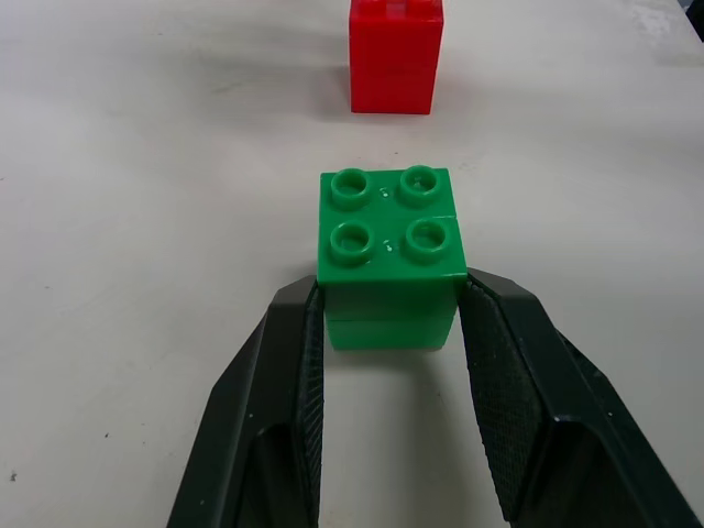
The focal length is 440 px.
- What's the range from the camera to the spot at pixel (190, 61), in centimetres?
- 19.1 cm
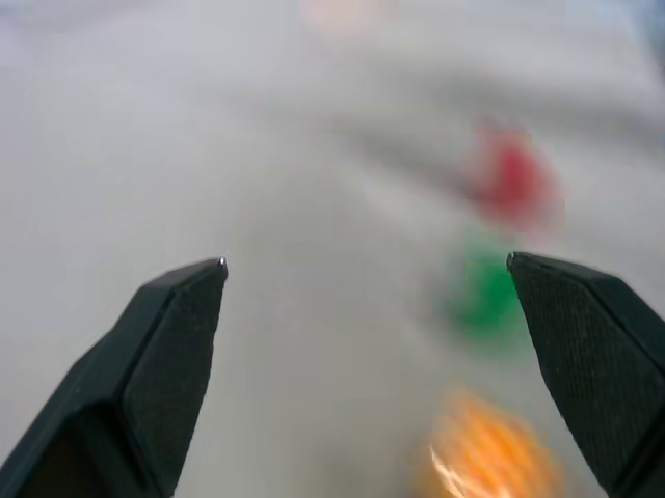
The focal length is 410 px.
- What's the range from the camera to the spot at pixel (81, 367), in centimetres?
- 6.1 cm
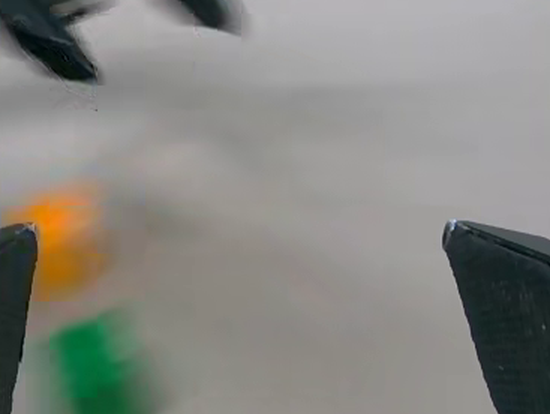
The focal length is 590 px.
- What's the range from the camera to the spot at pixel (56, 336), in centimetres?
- 20.6 cm
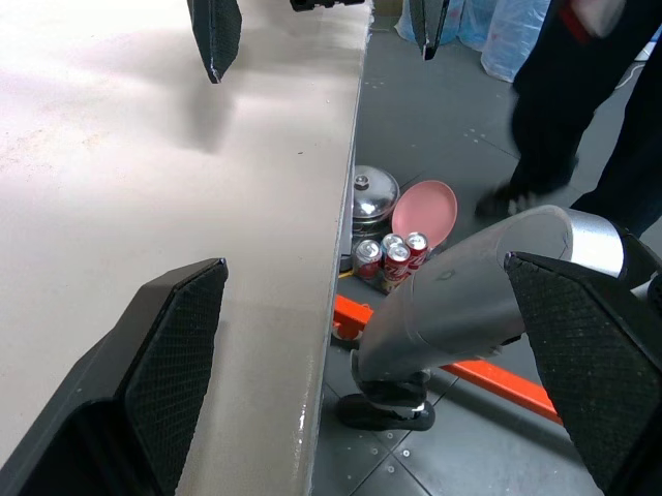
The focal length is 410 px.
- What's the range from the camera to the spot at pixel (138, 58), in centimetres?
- 22.1 cm
